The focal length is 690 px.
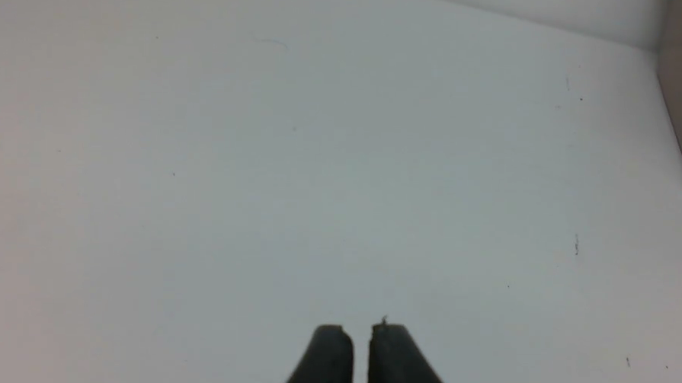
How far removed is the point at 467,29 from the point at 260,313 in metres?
0.322

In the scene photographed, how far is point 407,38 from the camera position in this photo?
50.2 cm

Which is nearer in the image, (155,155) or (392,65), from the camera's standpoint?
(155,155)

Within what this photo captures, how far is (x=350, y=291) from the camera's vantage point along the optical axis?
1.031ft

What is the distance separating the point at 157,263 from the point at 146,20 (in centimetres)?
21.2

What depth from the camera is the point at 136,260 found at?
0.305 metres

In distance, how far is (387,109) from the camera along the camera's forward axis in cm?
42.9

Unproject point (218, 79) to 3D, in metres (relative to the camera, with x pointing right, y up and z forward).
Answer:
(-0.074, 0.068, 0.419)

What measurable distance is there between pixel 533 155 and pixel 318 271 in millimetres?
174

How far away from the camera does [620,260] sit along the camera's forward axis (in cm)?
36.5

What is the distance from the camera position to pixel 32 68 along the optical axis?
393 millimetres

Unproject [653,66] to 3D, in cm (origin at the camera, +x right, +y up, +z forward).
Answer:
(24.5, 9.8, 54.1)

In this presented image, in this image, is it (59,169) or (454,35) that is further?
(454,35)

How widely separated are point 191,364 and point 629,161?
0.305m

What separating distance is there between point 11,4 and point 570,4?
403 millimetres

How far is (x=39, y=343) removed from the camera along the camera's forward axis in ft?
0.873

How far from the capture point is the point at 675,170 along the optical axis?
43.7 centimetres

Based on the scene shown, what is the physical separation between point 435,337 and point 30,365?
16.4 centimetres

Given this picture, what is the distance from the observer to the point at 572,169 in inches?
16.41

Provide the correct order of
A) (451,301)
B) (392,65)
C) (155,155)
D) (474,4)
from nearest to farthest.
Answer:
(451,301) < (155,155) < (392,65) < (474,4)

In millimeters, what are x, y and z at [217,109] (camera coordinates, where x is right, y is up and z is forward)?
(-71, 47, 397)

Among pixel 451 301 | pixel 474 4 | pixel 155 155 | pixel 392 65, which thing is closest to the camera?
pixel 451 301

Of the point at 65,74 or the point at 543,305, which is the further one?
the point at 65,74
